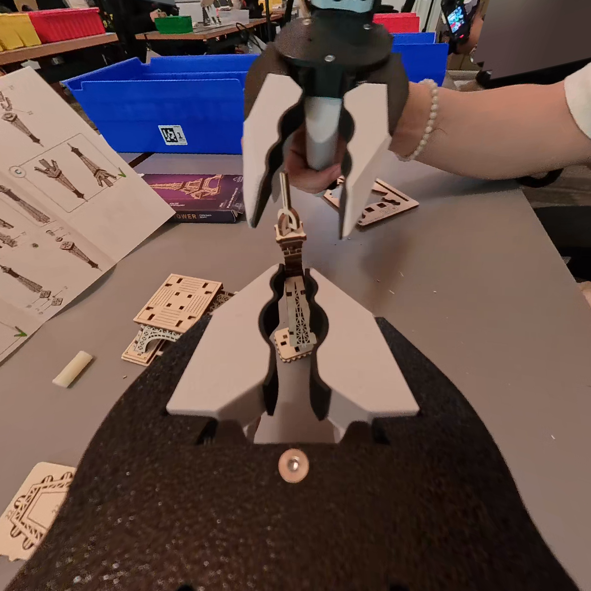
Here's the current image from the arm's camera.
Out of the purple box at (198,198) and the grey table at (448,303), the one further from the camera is the purple box.
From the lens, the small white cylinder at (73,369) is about 18.4 cm away.
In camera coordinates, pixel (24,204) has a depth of 21.8 cm.
